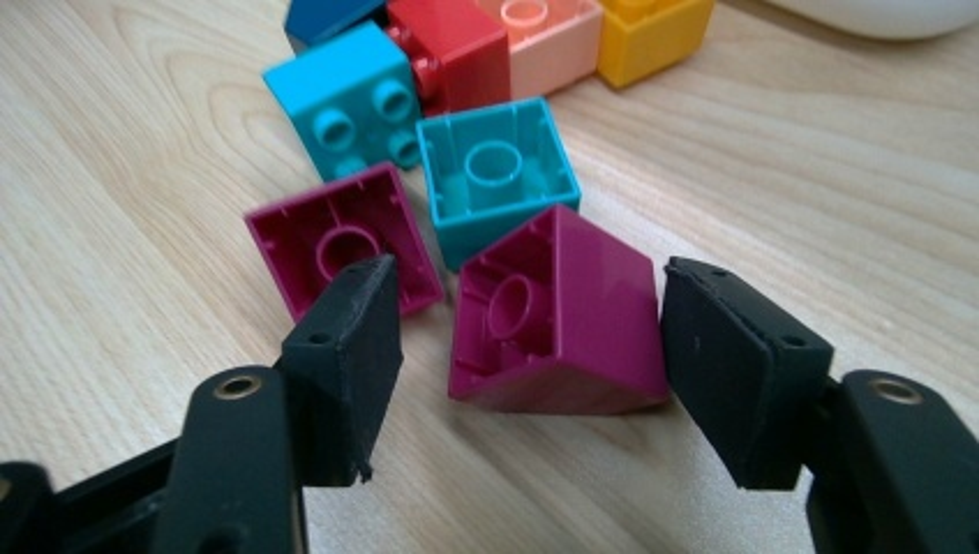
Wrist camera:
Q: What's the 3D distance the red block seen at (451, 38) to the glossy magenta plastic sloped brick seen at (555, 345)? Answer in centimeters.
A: 8.2 centimeters
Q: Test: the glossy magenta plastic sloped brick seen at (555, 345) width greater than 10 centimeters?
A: no
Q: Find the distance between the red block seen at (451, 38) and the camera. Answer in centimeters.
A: 12.1 centimeters
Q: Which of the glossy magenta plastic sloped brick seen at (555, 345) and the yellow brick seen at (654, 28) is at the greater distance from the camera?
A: the yellow brick
